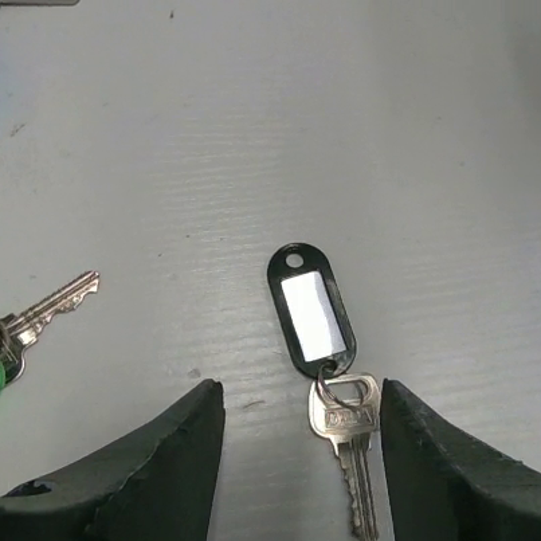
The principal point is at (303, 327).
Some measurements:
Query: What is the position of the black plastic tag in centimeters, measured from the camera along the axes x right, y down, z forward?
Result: 0.1, -0.9, 17.9
